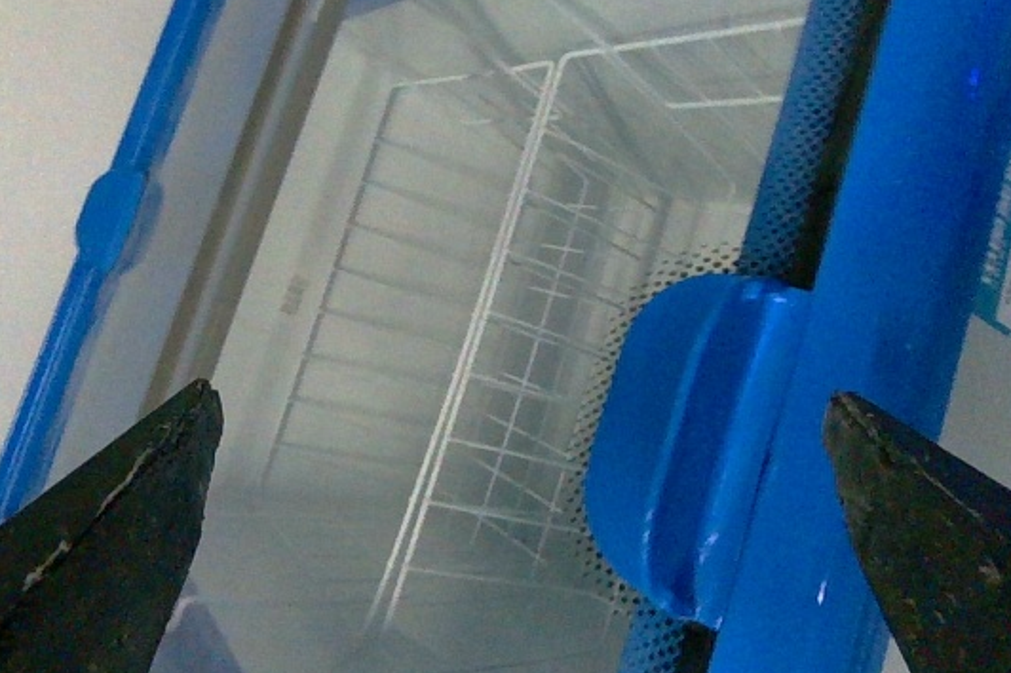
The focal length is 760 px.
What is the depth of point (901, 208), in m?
0.159
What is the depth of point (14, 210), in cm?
57.5
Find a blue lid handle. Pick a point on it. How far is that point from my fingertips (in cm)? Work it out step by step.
Where the fingertips would meet: pixel (520, 414), depth ≈ 10.2 cm
Blue lid handle: pixel (692, 453), depth ≈ 16.2 cm
Forward = object depth - fingertip depth = 16.2 - 10.2 = 6.0 cm
Right of the fingertips ≈ 4.2 cm
Down from the fingertips ≈ 2.1 cm
Total distance = sqrt(forward^2 + right^2 + down^2) = sqrt(6.0^2 + 4.2^2 + 2.1^2) = 7.6 cm
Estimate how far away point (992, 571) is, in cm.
7.3
